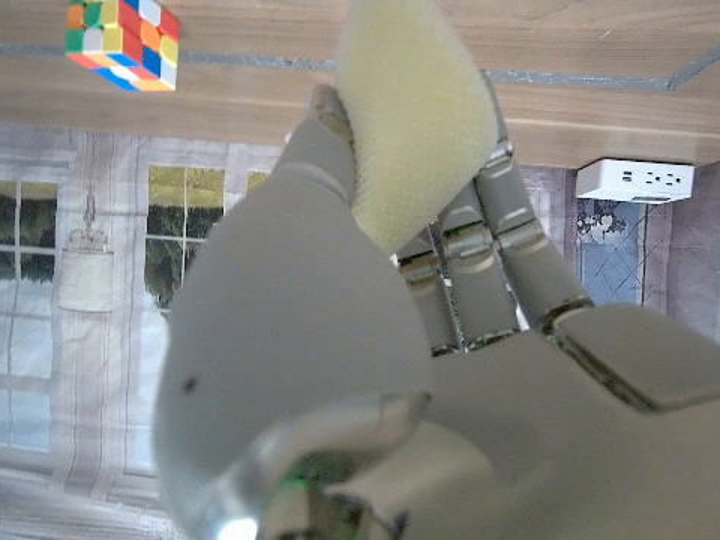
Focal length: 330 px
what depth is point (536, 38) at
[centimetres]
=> Approx. 28.1 centimetres.
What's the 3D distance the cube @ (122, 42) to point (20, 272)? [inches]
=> Approx. 26.3 inches.
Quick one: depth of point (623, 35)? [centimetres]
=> Approx. 26.6 centimetres.
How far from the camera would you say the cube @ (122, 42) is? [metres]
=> Approx. 0.266 metres.
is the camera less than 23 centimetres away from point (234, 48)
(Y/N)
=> N.
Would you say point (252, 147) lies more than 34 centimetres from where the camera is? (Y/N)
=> Y.
